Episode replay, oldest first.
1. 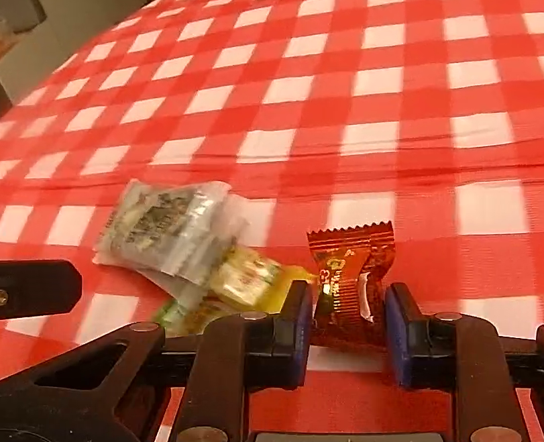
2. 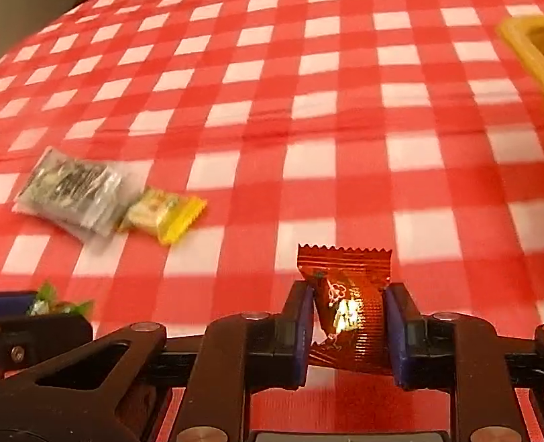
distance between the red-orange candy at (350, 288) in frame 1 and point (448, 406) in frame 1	2.1 inches
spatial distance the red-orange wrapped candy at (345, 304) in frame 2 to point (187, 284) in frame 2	4.4 inches
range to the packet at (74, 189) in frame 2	10.3 inches
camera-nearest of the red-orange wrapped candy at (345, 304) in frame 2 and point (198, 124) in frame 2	the red-orange wrapped candy at (345, 304) in frame 2
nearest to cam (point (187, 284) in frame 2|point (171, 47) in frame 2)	point (187, 284) in frame 2
